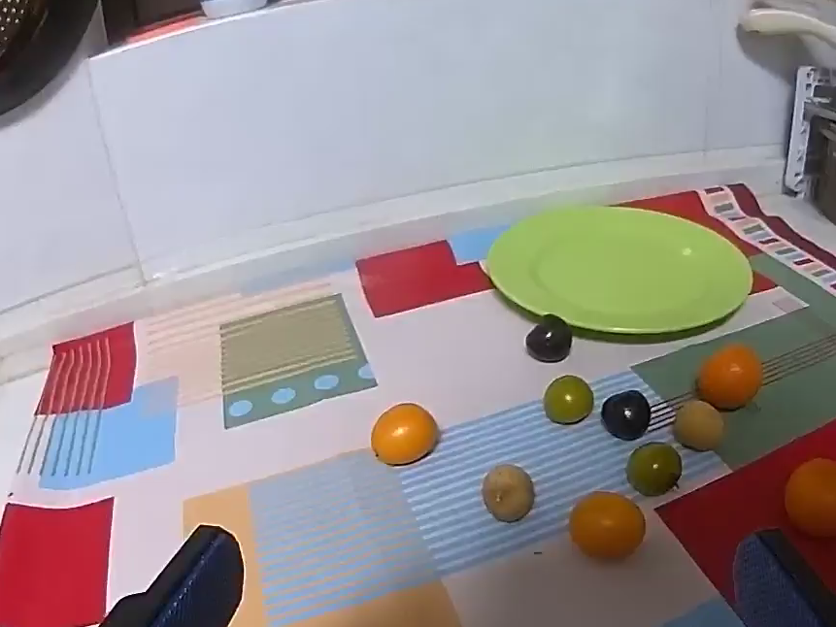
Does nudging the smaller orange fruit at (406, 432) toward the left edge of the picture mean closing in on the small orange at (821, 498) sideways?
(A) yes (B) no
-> B
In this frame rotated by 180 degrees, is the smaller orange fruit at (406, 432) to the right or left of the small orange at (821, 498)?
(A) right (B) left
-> A
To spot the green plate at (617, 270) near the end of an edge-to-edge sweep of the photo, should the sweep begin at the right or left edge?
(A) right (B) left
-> B
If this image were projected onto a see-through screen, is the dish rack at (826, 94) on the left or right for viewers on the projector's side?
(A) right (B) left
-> A
